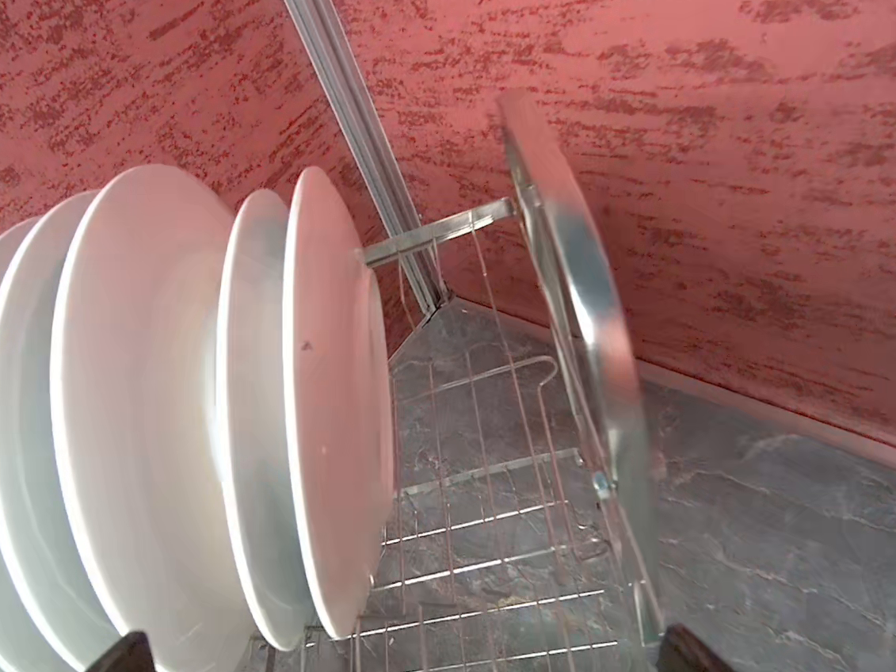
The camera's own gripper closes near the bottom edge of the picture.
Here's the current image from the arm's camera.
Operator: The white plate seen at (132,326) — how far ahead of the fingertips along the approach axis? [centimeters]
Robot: 9.0 centimeters
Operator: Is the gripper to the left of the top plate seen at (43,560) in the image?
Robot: no
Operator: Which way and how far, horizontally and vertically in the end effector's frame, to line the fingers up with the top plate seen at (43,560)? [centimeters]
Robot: 10.0 centimeters left / 3.1 centimeters down
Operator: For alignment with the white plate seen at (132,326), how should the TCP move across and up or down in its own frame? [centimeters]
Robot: 7.8 centimeters left / 2.3 centimeters up
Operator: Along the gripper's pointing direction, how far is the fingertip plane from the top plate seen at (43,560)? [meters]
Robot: 0.053 meters
